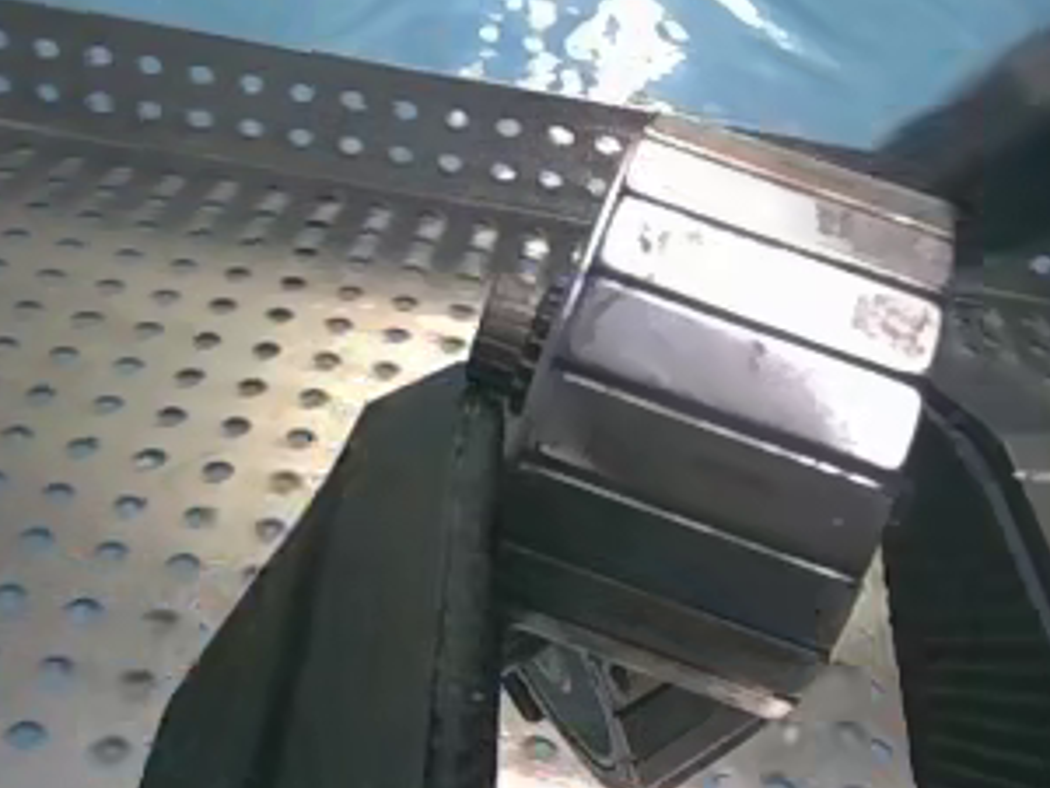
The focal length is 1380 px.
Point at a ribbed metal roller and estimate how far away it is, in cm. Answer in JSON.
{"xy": [726, 376], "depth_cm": 8.6}
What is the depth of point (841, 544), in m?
0.084
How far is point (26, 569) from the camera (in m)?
0.256
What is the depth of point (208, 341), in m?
0.325
